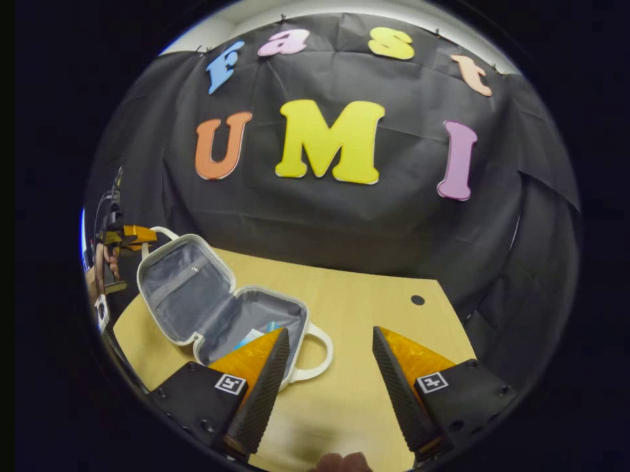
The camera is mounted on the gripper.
Input: Give me the range from the camera to pixel (207, 118).
Output: 74.5 cm.
Input: Give me the range from the camera to pixel (289, 211).
Output: 82.3 cm.
Input: Give me the range from the camera to pixel (343, 361).
Output: 40.9 cm.
Input: Give me the range from the camera to pixel (197, 375).
Output: 6.7 cm.
Input: Give me the range from the camera to pixel (359, 136).
Output: 68.2 cm.
Input: Give me the range from the camera to pixel (370, 191).
Output: 73.5 cm.
Input: For this image, determine the depth of pixel (405, 177).
Output: 68.7 cm.
